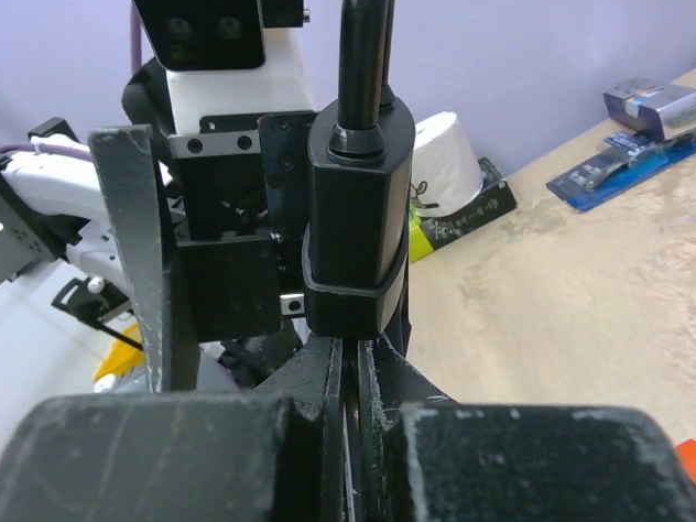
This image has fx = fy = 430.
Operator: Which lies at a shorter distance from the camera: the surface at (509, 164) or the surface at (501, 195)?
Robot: surface at (501, 195)
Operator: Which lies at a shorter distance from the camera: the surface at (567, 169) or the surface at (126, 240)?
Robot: surface at (126, 240)
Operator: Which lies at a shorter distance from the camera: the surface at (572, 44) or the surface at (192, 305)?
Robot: surface at (192, 305)
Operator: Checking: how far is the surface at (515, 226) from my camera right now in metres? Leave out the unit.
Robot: 0.598
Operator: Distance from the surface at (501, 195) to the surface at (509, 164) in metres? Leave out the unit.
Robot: 0.132
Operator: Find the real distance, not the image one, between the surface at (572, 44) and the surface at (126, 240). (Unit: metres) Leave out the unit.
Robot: 0.709
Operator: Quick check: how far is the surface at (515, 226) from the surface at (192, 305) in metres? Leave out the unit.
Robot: 0.512
